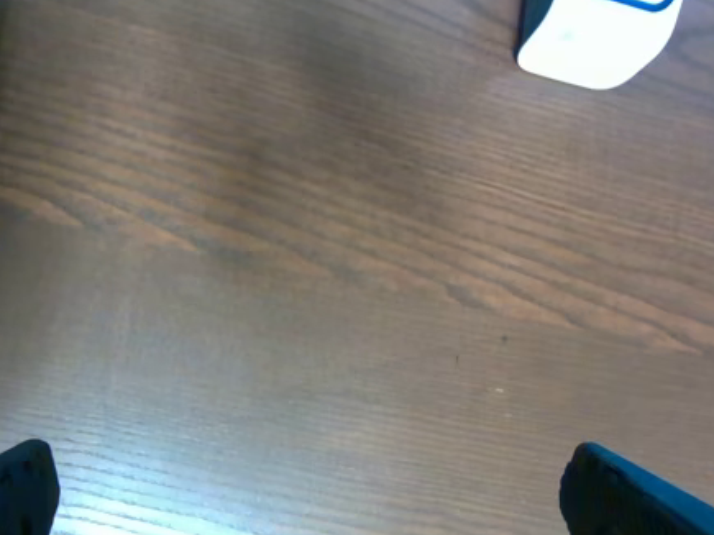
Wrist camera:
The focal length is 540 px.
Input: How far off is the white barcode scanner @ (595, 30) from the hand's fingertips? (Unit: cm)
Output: roughly 38.6 centimeters
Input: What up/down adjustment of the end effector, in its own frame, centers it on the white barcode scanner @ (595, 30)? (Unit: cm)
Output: 7.0 centimeters up
